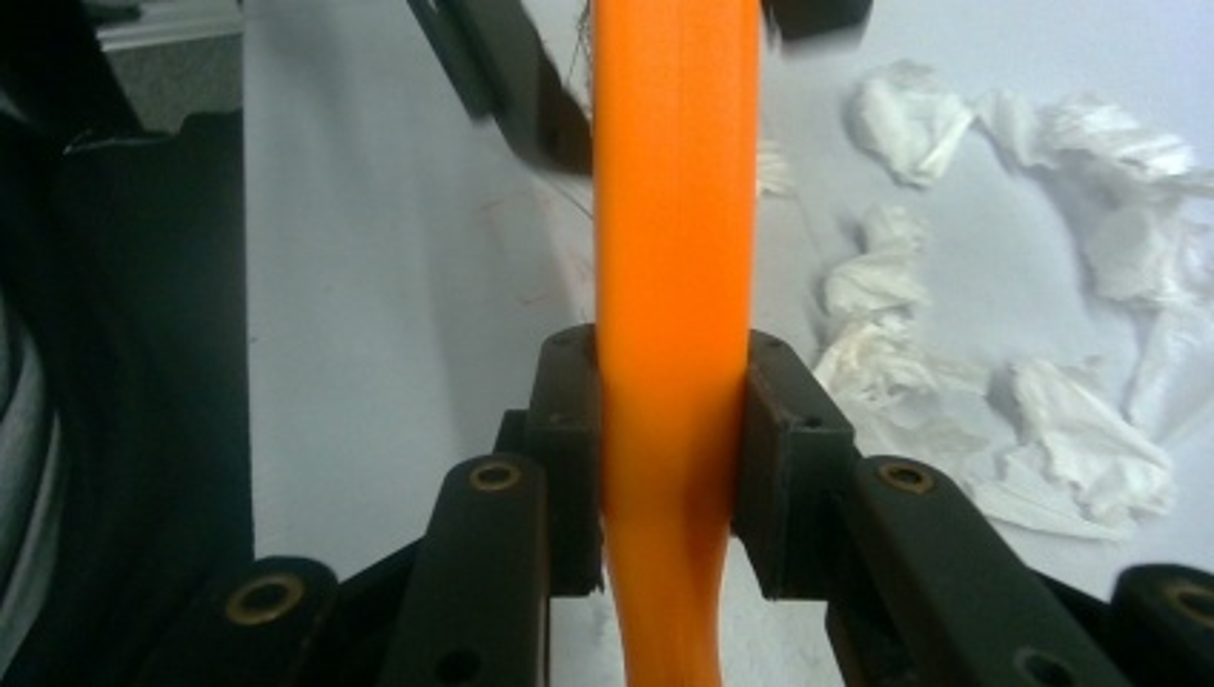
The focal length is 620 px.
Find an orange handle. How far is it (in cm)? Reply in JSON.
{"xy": [677, 47], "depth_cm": 7.9}
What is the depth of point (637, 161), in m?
0.08
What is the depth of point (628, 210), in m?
0.08
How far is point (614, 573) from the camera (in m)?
0.10
